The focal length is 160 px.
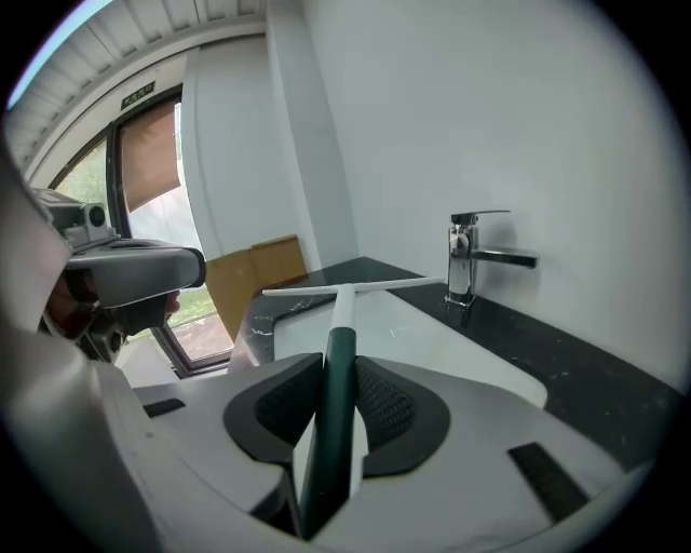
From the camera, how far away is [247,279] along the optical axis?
0.948 m

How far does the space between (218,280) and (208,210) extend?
440 mm

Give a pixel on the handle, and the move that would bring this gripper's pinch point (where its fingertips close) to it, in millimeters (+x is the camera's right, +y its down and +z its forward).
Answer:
(339, 378), offset (3, 14, -11)

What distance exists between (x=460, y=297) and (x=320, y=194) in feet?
1.874

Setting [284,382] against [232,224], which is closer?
[284,382]

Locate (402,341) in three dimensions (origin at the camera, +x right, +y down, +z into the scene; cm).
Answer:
(9.8, 11.8, 26.8)

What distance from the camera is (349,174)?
572mm

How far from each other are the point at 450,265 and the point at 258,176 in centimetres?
105.7

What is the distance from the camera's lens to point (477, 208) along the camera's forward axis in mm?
242

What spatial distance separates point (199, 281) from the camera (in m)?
0.094

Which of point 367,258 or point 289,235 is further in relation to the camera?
point 289,235

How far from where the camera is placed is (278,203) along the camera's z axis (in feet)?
2.958

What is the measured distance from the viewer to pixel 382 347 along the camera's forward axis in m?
0.270

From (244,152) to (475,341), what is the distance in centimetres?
126.5

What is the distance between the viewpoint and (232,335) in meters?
1.008

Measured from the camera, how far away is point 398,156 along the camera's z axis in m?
0.352

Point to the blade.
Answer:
[356,286]

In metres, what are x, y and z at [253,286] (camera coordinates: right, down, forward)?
(-0.603, 0.076, 0.970)
